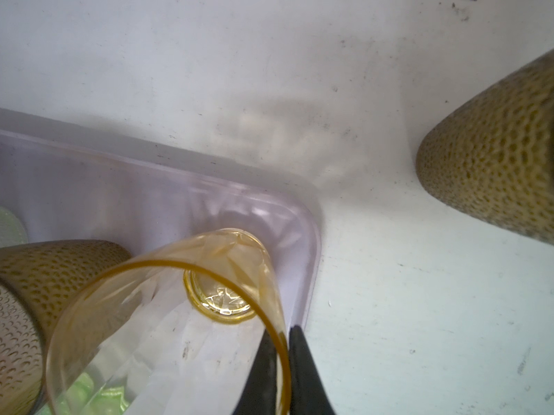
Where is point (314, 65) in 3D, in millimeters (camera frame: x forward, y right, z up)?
(153, 25, 89)

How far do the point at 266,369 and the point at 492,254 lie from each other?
181 millimetres

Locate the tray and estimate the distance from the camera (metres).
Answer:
(96, 172), 0.163 metres

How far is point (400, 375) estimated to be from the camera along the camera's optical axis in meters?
0.17

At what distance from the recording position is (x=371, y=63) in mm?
151

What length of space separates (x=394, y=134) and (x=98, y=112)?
20.2cm

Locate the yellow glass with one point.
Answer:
(233,247)

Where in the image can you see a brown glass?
(6, 287)

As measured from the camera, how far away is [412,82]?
152 millimetres

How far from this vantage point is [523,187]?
0.08 metres

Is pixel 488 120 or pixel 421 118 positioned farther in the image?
pixel 421 118

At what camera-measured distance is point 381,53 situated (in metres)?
0.15

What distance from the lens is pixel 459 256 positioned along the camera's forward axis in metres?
0.16

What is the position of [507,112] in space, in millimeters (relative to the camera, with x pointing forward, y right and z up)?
(82, 84, 32)

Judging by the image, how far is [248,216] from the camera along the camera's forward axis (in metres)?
0.16

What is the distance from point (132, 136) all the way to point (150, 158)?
18 mm

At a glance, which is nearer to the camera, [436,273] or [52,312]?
[52,312]

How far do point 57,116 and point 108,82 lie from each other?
0.138 ft

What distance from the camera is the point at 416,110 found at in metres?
0.15
